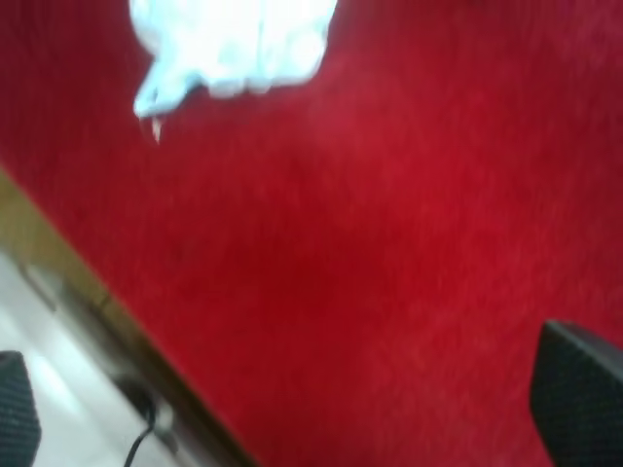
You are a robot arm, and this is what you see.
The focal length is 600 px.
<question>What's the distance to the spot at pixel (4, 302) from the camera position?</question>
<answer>9.9 in.</answer>
